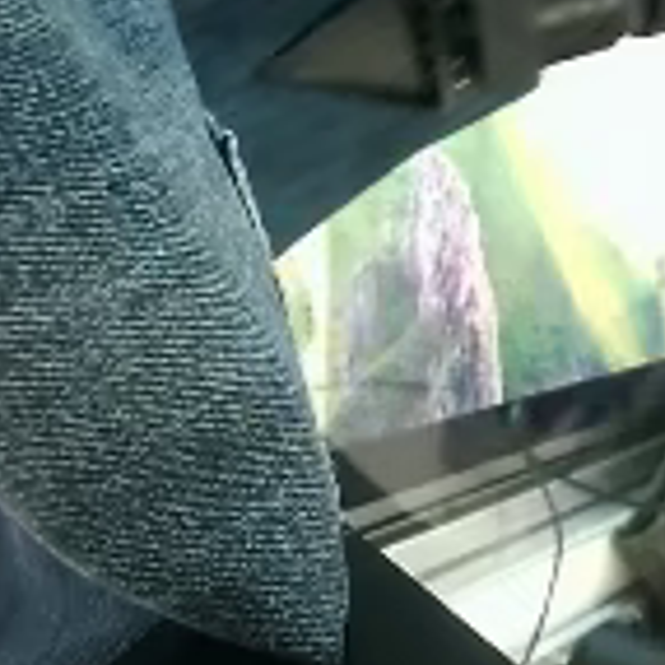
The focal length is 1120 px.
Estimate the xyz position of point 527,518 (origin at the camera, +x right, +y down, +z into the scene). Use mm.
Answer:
(132, 127, 761)

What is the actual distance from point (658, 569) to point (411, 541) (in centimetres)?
26.8

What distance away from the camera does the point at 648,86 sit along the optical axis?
78.9 cm

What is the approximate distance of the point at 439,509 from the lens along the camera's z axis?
2.267 feet

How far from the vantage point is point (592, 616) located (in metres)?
0.828

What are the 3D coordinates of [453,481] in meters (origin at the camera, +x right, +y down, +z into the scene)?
(0.075, 0.093, 0.699)

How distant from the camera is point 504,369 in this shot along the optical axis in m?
0.720

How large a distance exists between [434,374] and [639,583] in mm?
308

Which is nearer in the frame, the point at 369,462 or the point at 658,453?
the point at 369,462

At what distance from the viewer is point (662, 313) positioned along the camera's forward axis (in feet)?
2.814

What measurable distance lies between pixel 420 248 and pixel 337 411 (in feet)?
0.352

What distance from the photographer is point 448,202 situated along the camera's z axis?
25.71 inches

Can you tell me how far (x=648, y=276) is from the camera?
83.4 centimetres

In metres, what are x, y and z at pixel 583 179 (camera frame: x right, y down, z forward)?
(0.166, -0.101, 0.751)

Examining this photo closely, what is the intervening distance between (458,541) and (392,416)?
0.367 feet

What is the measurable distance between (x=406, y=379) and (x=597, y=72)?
0.825ft

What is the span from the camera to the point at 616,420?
0.834 meters

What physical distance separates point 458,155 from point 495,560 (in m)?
0.269

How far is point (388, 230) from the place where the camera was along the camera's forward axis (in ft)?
2.026
